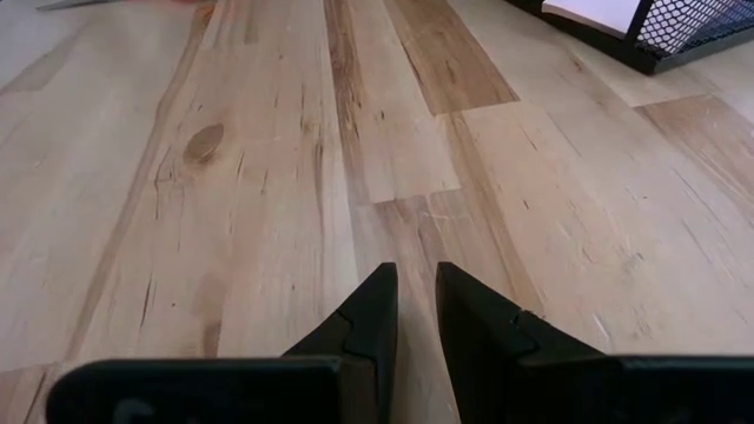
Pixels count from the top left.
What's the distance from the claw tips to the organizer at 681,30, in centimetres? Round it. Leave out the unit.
18
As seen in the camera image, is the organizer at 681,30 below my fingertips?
no
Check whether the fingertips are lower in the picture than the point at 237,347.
no
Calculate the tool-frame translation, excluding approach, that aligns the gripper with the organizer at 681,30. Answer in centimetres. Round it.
right: 13 / up: 7
